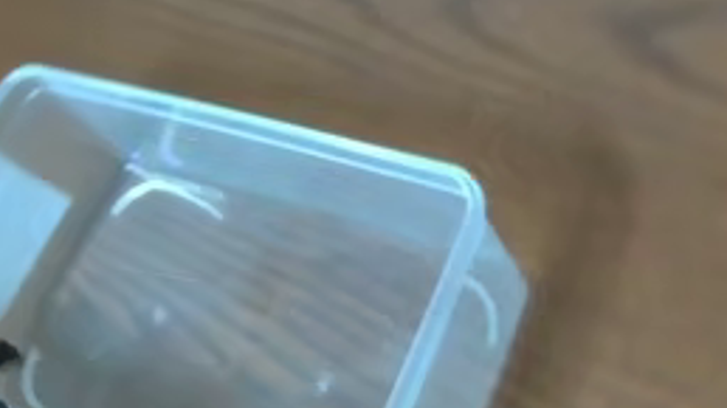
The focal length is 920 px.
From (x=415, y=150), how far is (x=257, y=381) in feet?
0.478

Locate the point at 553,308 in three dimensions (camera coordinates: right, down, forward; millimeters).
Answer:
(90, 49, 426)

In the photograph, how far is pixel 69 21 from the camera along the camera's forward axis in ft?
2.280

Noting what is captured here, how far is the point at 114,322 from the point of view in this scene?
0.543 m

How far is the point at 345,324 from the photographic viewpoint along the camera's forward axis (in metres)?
0.472

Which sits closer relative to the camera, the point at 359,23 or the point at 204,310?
the point at 204,310

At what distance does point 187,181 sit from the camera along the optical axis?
0.565 meters

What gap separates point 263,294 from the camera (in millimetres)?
504

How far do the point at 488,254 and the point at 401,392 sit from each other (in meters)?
0.073

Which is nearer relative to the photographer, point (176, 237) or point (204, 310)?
point (204, 310)

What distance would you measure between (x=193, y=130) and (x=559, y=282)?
0.642 feet

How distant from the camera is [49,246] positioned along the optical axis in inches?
21.79

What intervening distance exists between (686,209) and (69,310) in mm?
360

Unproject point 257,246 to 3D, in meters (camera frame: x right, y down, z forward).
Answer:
(-0.057, 0.023, 0.520)

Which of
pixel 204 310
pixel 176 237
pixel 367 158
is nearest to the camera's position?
pixel 367 158

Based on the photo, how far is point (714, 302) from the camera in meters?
0.389

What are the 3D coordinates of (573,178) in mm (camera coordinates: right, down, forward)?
(105, -13, 448)

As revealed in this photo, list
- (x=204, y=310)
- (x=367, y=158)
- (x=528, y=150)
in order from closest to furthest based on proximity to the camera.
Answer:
(x=367, y=158)
(x=528, y=150)
(x=204, y=310)

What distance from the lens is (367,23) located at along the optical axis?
0.557m

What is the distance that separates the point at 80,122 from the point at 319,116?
13.5cm

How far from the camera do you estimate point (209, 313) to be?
1.690 feet

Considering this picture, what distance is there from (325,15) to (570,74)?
0.175 meters
